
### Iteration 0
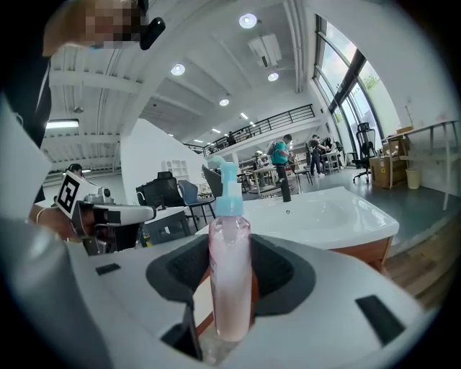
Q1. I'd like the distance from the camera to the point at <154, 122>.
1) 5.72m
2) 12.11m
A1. 1

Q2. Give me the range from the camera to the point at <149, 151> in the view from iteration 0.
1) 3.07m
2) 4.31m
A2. 1


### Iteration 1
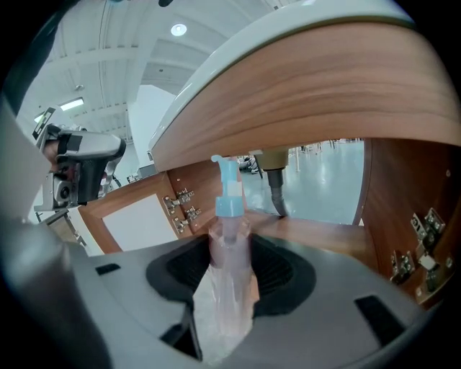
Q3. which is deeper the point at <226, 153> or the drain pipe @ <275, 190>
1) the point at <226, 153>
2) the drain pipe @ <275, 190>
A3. 2

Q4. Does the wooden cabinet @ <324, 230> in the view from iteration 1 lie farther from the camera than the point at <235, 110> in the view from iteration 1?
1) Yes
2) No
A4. 1

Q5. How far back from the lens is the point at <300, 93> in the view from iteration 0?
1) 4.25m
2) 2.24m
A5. 1

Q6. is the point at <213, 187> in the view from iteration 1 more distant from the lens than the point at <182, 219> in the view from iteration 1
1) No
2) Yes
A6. 2

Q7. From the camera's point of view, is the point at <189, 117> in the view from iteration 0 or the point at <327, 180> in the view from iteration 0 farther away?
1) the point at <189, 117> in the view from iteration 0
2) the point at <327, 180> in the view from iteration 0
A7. 1

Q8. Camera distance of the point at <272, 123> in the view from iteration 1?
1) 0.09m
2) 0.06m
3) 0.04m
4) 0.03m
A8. 2

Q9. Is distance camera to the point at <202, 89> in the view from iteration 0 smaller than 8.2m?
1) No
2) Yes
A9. 2

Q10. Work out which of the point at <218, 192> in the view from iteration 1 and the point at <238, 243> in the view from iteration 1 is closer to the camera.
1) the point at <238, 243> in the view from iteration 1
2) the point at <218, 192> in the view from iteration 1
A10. 1

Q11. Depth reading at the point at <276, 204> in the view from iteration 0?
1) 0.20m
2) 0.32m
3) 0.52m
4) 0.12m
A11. 3

